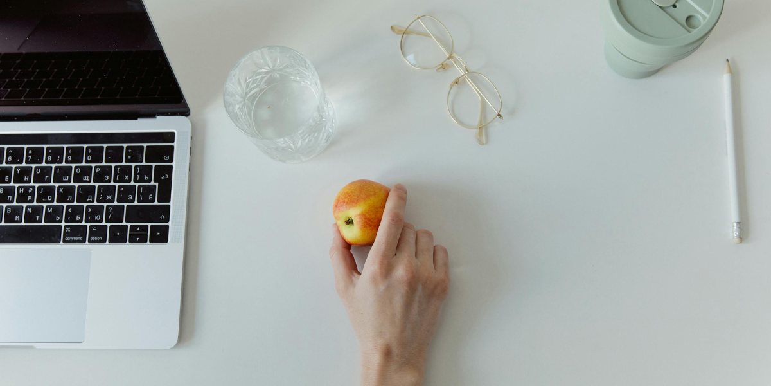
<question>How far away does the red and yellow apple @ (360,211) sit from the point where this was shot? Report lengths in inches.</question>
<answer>19.0 in</answer>
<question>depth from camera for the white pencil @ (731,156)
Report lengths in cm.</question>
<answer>50.1 cm</answer>
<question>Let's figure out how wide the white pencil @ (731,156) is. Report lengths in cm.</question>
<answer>0.8 cm</answer>
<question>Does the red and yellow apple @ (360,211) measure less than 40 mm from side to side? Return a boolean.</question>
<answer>false</answer>
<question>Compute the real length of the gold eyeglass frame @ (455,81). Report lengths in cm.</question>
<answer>13.1 cm</answer>
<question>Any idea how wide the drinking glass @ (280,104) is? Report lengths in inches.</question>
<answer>3.6 in</answer>
